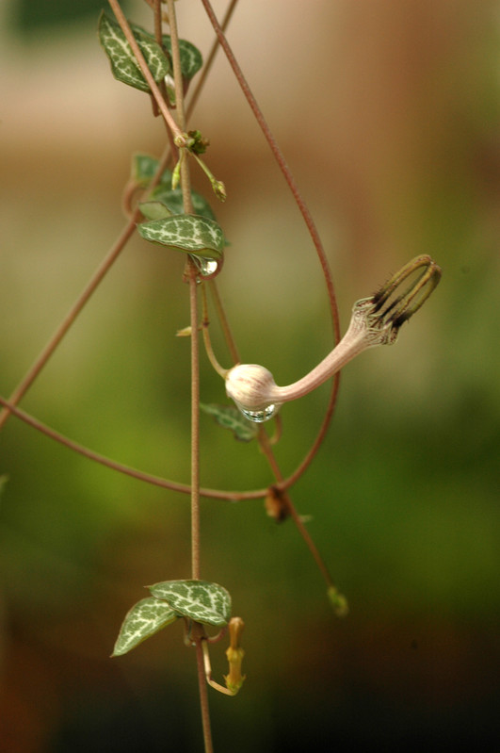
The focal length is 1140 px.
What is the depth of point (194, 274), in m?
0.136
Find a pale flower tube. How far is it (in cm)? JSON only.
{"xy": [356, 340], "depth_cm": 13.2}
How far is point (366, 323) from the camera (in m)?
0.133
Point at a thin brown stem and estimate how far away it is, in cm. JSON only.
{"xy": [195, 426], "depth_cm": 13.5}
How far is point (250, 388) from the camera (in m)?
0.131
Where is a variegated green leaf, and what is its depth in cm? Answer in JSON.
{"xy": [186, 235], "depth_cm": 13.2}
